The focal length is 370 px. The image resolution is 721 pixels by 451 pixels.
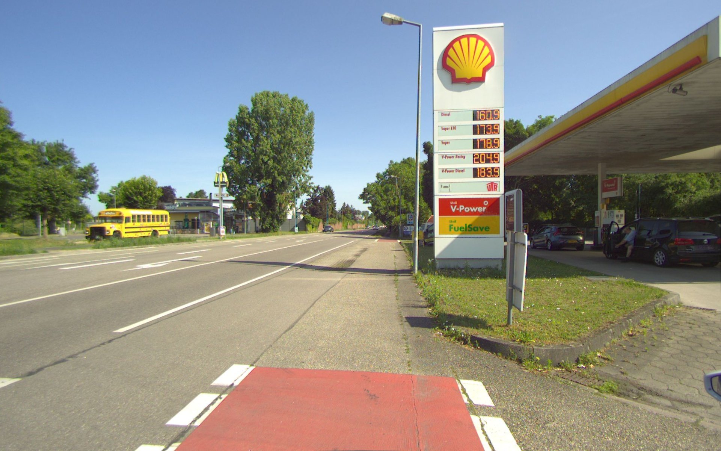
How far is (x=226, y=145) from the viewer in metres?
65.9

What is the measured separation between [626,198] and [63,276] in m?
39.2

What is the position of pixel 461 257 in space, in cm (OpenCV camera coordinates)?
(294, 84, 1108)

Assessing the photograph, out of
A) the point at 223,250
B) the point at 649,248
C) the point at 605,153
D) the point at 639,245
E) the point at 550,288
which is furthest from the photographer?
the point at 605,153

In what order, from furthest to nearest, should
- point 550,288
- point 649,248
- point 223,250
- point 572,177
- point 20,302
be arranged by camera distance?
point 572,177, point 223,250, point 649,248, point 550,288, point 20,302

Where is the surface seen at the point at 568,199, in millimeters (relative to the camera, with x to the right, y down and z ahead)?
(20232, -2726, 36432)

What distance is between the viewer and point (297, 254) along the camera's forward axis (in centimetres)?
1651

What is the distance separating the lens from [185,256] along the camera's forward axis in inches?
563

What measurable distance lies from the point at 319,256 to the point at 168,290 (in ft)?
27.8

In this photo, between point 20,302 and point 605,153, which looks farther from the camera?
point 605,153

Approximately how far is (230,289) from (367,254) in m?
9.98

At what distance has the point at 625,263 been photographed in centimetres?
1241

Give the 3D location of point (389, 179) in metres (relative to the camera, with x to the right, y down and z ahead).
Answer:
(4.57, -8.28, 65.37)

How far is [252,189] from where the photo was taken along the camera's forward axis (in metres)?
64.5

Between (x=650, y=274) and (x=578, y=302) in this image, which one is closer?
(x=578, y=302)

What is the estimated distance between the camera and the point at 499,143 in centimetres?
1080

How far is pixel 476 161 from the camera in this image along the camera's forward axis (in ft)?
35.7

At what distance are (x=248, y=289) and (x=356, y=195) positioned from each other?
52.4 m

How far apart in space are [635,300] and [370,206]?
180 feet

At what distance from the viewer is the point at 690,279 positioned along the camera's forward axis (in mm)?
9214

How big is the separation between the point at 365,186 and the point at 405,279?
165ft

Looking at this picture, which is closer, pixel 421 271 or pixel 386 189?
pixel 421 271

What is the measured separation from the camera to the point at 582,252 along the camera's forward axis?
16374mm
